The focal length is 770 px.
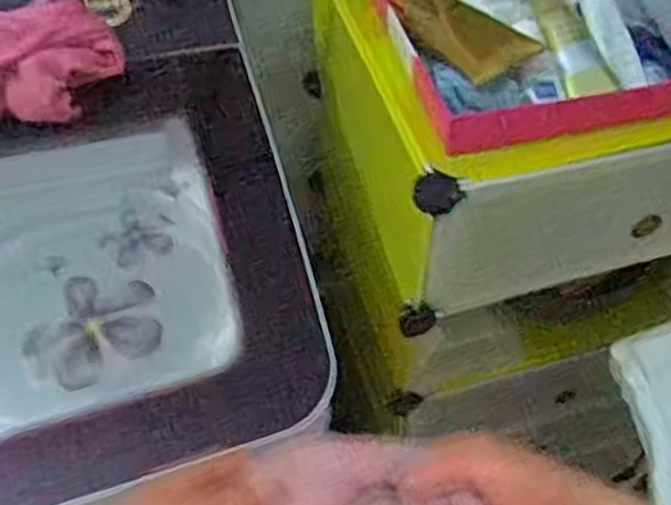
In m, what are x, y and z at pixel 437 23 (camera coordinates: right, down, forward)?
(0.091, -0.202, 0.689)

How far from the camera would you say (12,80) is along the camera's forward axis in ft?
2.161

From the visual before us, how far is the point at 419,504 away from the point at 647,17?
0.559 meters

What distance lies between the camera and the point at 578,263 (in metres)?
0.964

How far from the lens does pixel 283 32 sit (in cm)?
84.8

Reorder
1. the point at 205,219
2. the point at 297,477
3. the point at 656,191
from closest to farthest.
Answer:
the point at 297,477
the point at 205,219
the point at 656,191

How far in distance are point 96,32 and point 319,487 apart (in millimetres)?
455

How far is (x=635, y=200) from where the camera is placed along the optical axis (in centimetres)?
89.1

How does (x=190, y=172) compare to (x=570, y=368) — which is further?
(x=570, y=368)

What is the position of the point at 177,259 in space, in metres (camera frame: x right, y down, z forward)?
(-0.123, 0.006, 0.623)

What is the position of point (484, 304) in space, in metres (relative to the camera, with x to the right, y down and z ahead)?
(0.193, 0.067, 0.982)

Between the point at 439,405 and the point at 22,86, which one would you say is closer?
the point at 22,86

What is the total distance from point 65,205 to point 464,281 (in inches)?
18.91

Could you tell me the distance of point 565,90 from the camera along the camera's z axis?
0.665 metres

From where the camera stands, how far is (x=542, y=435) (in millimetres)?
943

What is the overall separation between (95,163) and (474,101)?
14.32 inches

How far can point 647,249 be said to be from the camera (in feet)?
2.960

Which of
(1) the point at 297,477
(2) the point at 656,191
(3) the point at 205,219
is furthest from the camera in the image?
(2) the point at 656,191

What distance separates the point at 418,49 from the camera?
0.672 m

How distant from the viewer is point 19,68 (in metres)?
0.660

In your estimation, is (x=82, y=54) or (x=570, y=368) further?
(x=570, y=368)

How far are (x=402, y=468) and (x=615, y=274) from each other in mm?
591

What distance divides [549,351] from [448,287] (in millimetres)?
150
